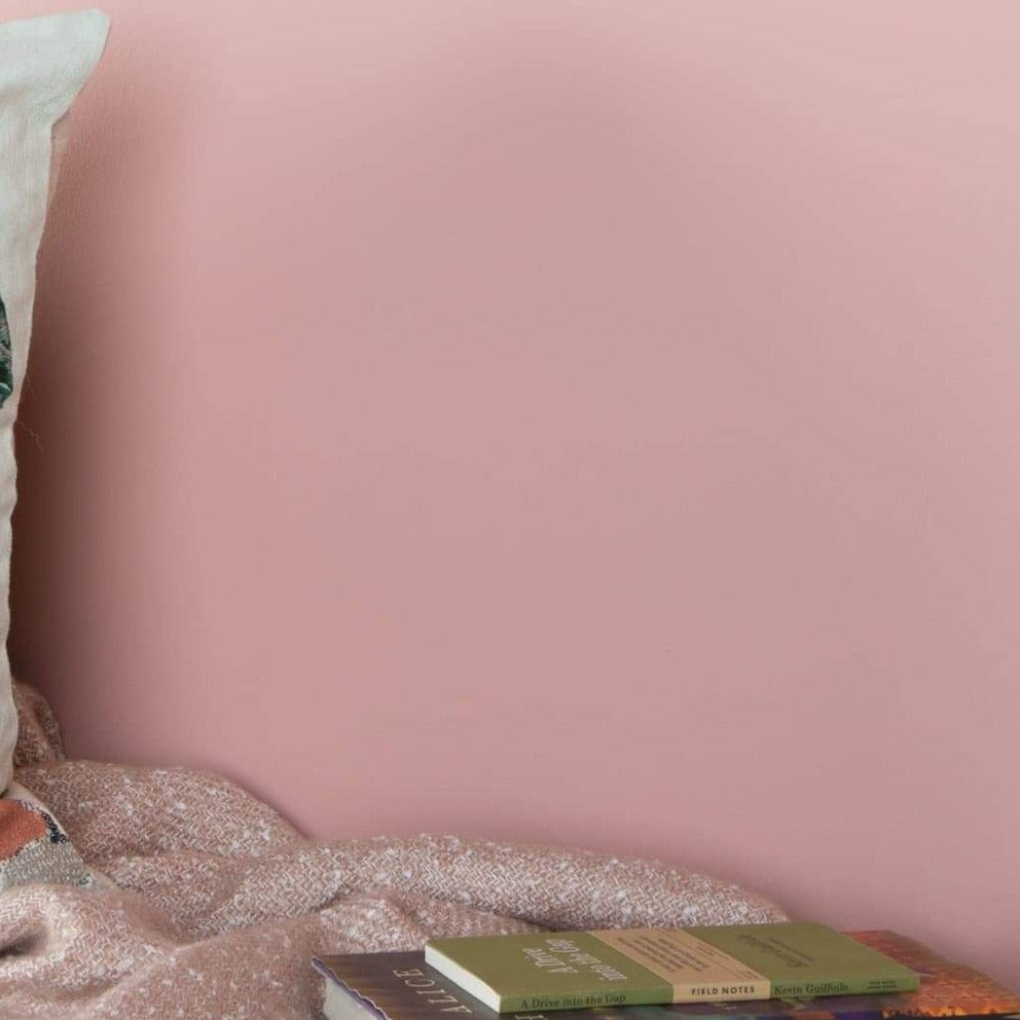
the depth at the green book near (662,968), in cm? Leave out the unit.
167.7
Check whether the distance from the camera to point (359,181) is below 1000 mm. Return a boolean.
false
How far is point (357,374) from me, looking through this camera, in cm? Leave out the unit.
197.6
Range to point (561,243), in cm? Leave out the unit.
192.7
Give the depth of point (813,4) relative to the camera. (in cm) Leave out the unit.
186.4
